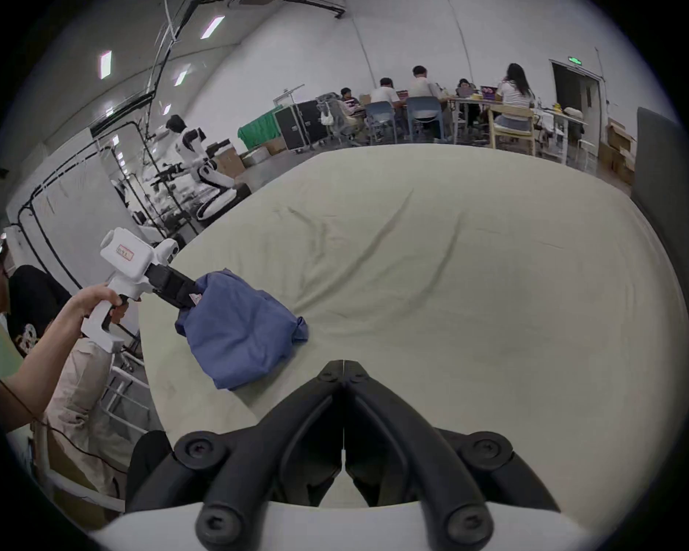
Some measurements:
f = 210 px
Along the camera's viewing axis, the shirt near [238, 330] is 0.26 m out.
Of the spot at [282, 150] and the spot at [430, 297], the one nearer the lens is the spot at [430, 297].
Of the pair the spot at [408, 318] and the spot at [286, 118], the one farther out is the spot at [286, 118].
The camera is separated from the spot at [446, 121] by 2.17 m.
